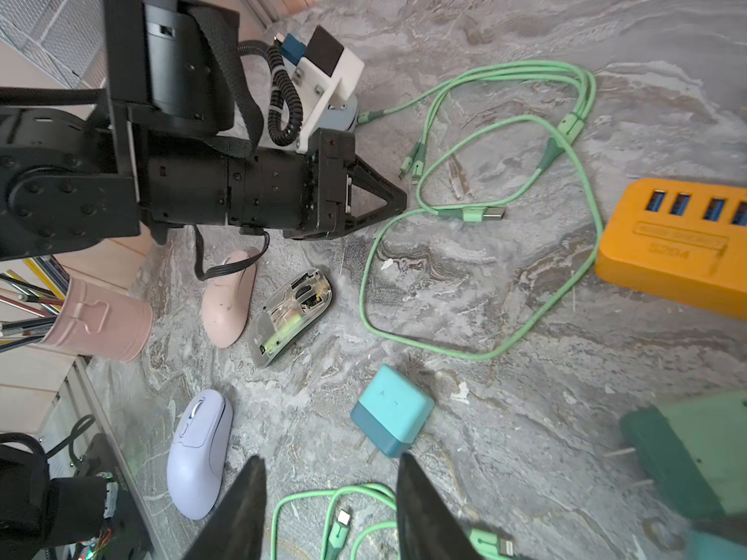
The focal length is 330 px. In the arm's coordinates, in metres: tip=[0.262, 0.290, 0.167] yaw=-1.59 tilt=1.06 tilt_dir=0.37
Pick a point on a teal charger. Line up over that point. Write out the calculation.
Teal charger: pixel (392, 409)
Spot straight below the gripper: (470, 472)
Offset right in the image ~ -0.039 m
Offset up in the image ~ 0.035 m
Image right, in the arm's axes = (cos(yaw), sin(yaw)) = (cos(-1.59), sin(-1.59)) = (-0.019, -1.000)
Image up, in the arm's axes = (-sin(yaw), cos(yaw)) = (1.000, -0.019)
Move = offset right * image right + offset up * image up = -0.039 * (-0.019, -1.000) + 0.035 * (1.000, -0.019) = (0.036, 0.038) m
Goal = tip + move = (0.262, 0.290) + (0.036, 0.038) = (0.298, 0.328) m
Length of the move = sqrt(0.036**2 + 0.038**2) = 0.052 m
Lined up before moving (within 0.02 m)? 0.052 >= 0.02, so no
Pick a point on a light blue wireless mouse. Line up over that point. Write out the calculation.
Light blue wireless mouse: pixel (201, 435)
Spot straight below the gripper: (470, 472)
Offset right in the image ~ -0.236 m
Offset up in the image ~ 0.026 m
Image right, in the arm's axes = (cos(yaw), sin(yaw)) = (cos(-1.59), sin(-1.59)) = (-0.019, -1.000)
Image up, in the arm's axes = (-sin(yaw), cos(yaw)) = (1.000, -0.019)
Move = offset right * image right + offset up * image up = -0.236 * (-0.019, -1.000) + 0.026 * (1.000, -0.019) = (0.030, 0.236) m
Goal = tip + move = (0.262, 0.290) + (0.030, 0.236) = (0.292, 0.526) m
Length of the move = sqrt(0.030**2 + 0.236**2) = 0.238 m
Lined up before moving (within 0.02 m)? 0.238 >= 0.02, so no
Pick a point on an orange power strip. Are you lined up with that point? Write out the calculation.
Orange power strip: pixel (712, 247)
Spot straight below the gripper: (470, 472)
Offset right in the image ~ 0.138 m
Offset up in the image ~ 0.092 m
Image right, in the arm's axes = (cos(yaw), sin(yaw)) = (cos(-1.59), sin(-1.59)) = (-0.019, -1.000)
Image up, in the arm's axes = (-sin(yaw), cos(yaw)) = (1.000, -0.019)
Move = offset right * image right + offset up * image up = 0.138 * (-0.019, -1.000) + 0.092 * (1.000, -0.019) = (0.089, -0.140) m
Goal = tip + move = (0.262, 0.290) + (0.089, -0.140) = (0.351, 0.150) m
Length of the move = sqrt(0.089**2 + (-0.140)**2) = 0.166 m
Lined up (within 0.02 m)? 0.166 >= 0.02, so no
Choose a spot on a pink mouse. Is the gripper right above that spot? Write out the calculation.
Pink mouse: pixel (227, 296)
Spot straight below the gripper: (470, 472)
Offset right in the image ~ -0.224 m
Offset up in the image ~ 0.161 m
Image right, in the arm's axes = (cos(yaw), sin(yaw)) = (cos(-1.59), sin(-1.59)) = (-0.019, -1.000)
Image up, in the arm's axes = (-sin(yaw), cos(yaw)) = (1.000, -0.019)
Move = offset right * image right + offset up * image up = -0.224 * (-0.019, -1.000) + 0.161 * (1.000, -0.019) = (0.165, 0.221) m
Goal = tip + move = (0.262, 0.290) + (0.165, 0.221) = (0.427, 0.511) m
Length of the move = sqrt(0.165**2 + 0.221**2) = 0.276 m
Lined up (within 0.02 m)? 0.276 >= 0.02, so no
